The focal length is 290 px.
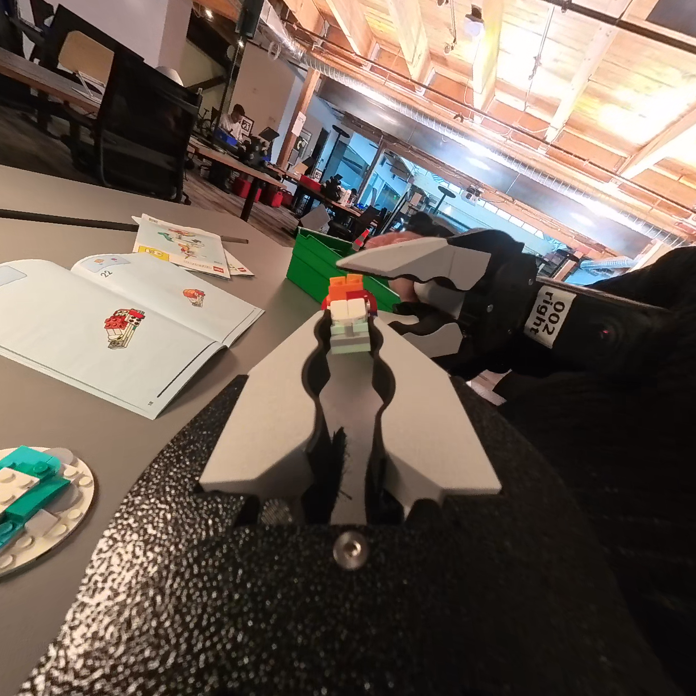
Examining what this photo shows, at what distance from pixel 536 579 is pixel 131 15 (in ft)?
26.72

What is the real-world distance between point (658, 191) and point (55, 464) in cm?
672.6

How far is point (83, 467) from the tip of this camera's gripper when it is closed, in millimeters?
172

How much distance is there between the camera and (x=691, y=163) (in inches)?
152.22

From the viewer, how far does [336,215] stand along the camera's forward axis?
4.95 m

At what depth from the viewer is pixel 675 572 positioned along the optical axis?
12.6 cm

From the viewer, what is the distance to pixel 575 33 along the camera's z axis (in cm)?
313.3

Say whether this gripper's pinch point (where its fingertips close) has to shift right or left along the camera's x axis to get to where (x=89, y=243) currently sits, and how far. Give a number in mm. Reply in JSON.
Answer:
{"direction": "left", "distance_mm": 319}

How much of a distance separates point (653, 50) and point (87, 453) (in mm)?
5117

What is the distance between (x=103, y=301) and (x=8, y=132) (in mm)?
4002

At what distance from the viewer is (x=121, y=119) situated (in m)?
1.54

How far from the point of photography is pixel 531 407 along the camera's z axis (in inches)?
10.14

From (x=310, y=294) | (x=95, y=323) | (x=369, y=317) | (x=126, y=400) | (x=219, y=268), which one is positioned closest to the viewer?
(x=369, y=317)

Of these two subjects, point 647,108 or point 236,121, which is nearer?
point 647,108

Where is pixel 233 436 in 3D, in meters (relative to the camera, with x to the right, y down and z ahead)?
(-0.029, 0.022, 0.074)

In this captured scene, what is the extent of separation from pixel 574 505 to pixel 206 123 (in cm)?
598.6

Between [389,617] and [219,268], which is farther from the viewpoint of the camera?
[219,268]

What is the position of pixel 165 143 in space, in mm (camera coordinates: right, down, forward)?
(-1104, -1237, 1765)

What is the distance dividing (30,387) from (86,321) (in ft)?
0.22

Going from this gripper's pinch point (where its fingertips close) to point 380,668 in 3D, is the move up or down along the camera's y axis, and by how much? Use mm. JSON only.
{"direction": "down", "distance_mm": 57}

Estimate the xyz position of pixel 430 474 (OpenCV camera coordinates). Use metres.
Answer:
(0.019, 0.028, 0.066)

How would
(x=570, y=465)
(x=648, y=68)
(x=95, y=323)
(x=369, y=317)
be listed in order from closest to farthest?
(x=369, y=317)
(x=570, y=465)
(x=95, y=323)
(x=648, y=68)

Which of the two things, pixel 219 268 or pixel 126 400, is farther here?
pixel 219 268

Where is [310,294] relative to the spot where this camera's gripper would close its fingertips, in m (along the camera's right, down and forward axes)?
(-0.075, -0.091, 0.428)

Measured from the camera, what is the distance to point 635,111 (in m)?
3.68

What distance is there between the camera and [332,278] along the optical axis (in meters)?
0.14

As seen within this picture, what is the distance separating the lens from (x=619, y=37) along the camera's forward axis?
9.615ft
